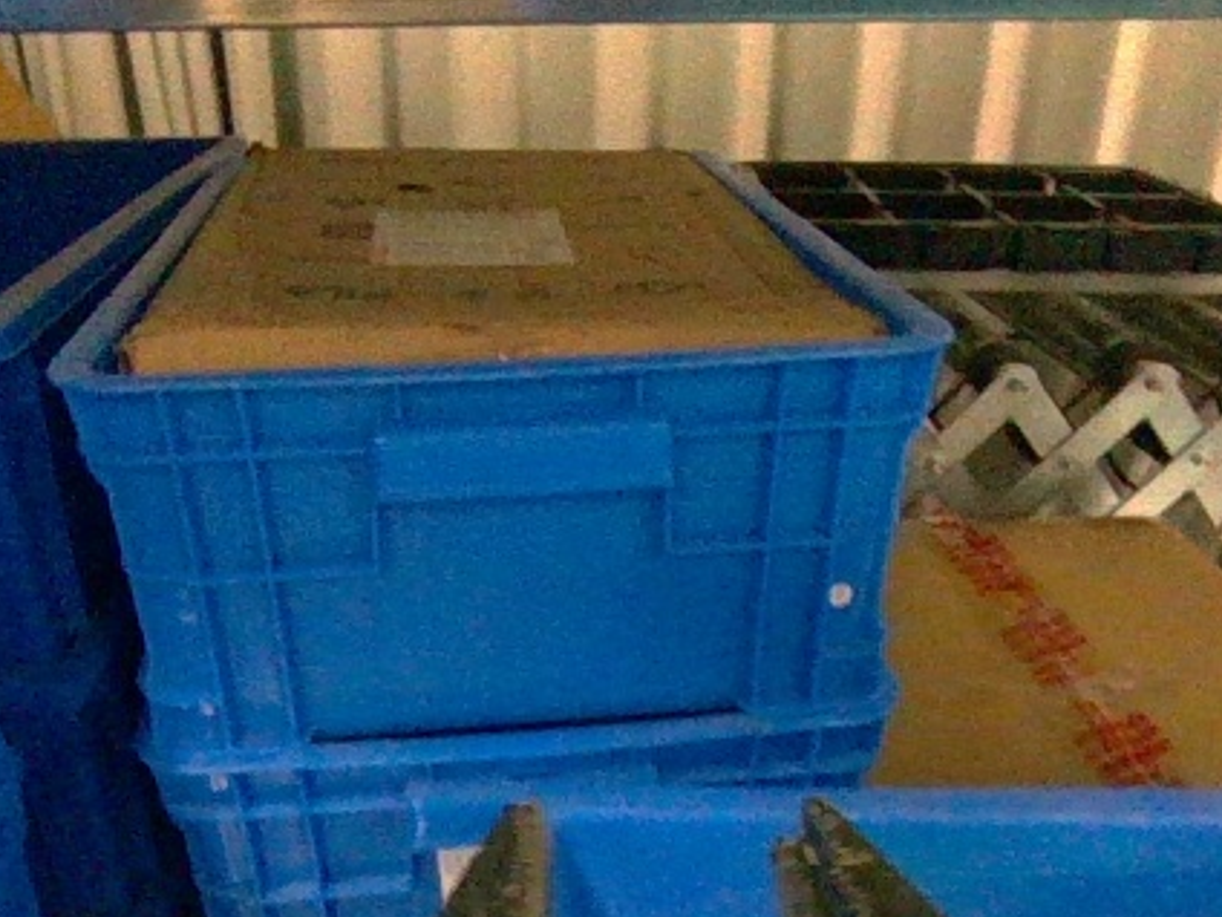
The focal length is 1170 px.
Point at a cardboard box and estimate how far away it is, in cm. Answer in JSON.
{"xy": [341, 260], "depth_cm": 55.8}
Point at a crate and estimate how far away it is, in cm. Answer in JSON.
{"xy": [603, 537], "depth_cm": 45.4}
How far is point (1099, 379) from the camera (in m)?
0.987
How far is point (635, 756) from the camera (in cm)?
49.3
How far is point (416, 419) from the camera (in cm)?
42.1
